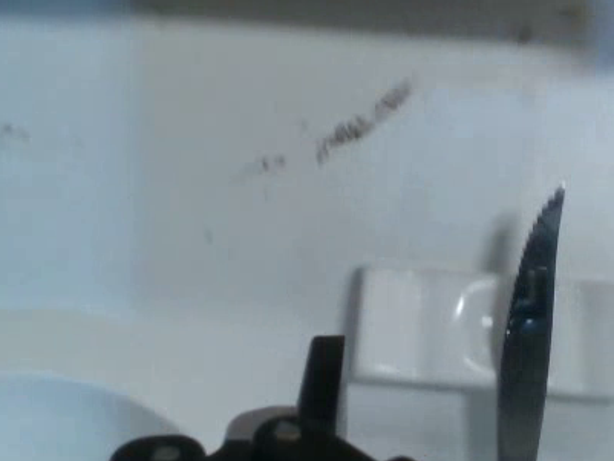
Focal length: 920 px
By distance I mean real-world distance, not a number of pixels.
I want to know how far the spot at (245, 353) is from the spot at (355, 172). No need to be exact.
about 0.08 m
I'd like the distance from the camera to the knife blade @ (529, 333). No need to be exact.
about 0.33 m
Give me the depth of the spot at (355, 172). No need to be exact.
about 0.36 m
